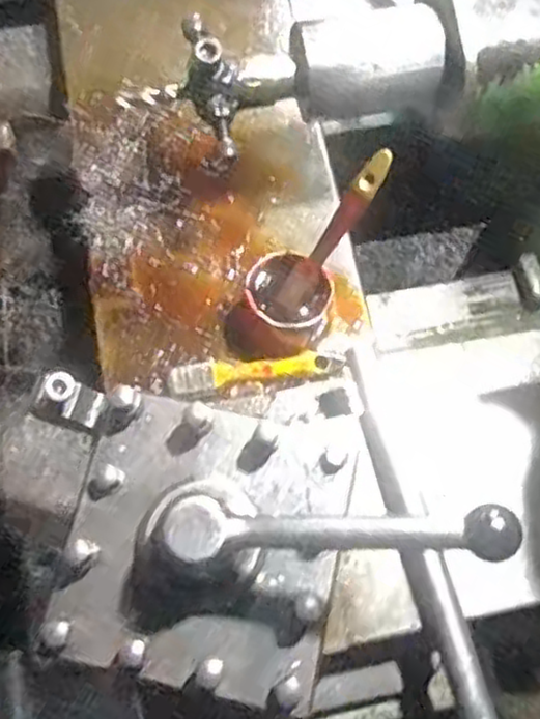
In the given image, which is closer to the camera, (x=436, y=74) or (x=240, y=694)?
(x=240, y=694)

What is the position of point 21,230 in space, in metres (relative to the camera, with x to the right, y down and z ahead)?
(-0.261, -0.136, 0.820)

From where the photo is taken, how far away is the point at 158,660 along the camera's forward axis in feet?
1.300

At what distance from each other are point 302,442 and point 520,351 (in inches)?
12.33

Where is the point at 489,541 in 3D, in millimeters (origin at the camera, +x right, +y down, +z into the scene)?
(89, 73, 321)

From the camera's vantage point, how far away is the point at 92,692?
59.6 centimetres

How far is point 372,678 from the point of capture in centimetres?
52.7

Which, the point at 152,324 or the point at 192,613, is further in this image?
the point at 152,324

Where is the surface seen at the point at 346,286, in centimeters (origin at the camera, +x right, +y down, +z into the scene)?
(6.1, -5.9, 62.3)

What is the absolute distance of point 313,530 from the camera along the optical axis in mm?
346

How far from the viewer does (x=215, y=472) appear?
419 millimetres

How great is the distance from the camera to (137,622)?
39.7 cm

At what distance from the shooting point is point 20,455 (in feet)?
2.056

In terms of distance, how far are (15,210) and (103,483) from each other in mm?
485

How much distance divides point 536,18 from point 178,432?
0.344 m

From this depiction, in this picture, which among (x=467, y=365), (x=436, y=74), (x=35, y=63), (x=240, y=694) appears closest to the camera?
(x=240, y=694)

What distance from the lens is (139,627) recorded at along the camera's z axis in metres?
0.398

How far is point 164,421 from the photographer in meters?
0.427

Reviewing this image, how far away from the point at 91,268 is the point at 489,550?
41.2 cm

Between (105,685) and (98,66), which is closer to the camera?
(105,685)

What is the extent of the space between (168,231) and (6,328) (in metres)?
0.227

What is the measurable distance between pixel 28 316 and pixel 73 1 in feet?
0.972

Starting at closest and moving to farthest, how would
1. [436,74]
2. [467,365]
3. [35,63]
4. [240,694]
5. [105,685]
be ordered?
[240,694] → [436,74] → [105,685] → [467,365] → [35,63]
